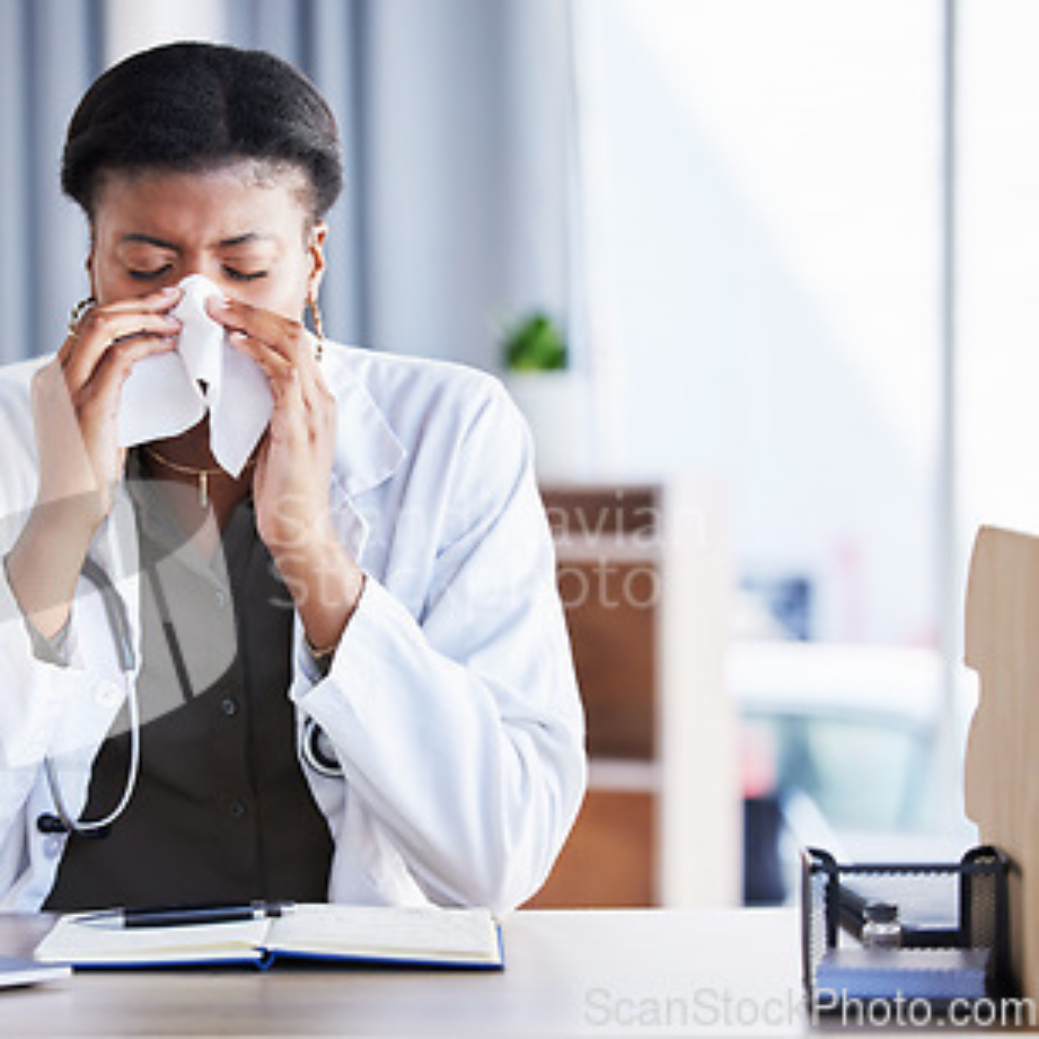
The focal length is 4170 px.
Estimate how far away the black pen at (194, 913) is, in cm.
242.0
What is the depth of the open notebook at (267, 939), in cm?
236.1
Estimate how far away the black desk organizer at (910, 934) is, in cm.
228.4
